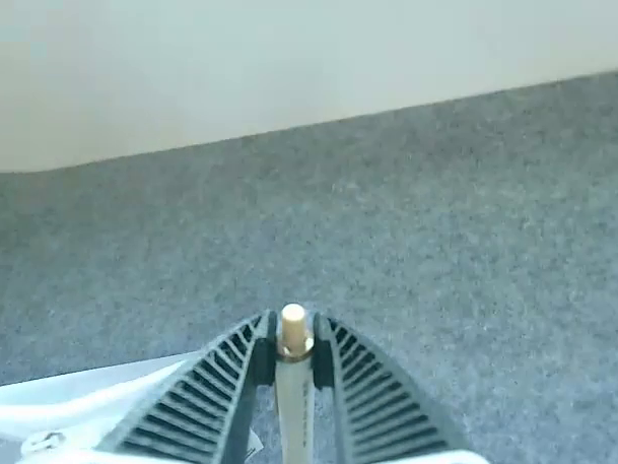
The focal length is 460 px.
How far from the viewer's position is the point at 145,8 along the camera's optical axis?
1.378 ft

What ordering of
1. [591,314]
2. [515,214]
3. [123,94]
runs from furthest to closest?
[123,94]
[515,214]
[591,314]

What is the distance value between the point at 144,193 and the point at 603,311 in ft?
1.469

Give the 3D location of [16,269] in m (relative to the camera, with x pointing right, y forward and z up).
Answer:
(-0.324, 0.515, -0.042)

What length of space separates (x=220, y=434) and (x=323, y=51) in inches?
15.89

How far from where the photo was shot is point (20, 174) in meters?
0.643

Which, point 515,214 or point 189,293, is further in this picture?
point 189,293

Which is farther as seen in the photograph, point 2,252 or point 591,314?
point 2,252

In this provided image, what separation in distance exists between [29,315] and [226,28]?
0.340 metres

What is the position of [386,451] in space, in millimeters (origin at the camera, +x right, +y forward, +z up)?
(14, 80, -39)

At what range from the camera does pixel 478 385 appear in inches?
11.15

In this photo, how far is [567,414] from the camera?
0.258m

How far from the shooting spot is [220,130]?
0.532 meters

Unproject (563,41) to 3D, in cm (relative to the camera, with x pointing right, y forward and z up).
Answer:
(21.5, 38.5, 16.1)

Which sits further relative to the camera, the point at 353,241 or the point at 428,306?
the point at 353,241

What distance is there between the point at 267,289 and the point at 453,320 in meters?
0.151

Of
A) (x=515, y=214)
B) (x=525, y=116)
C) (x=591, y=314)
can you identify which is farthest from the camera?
(x=525, y=116)

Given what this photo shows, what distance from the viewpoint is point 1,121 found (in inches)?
22.64

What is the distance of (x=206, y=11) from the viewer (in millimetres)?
415

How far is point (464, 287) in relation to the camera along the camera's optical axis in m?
0.325

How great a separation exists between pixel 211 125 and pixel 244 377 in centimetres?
46.2

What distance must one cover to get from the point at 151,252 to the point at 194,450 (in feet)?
1.315

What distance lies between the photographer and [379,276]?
0.353 m
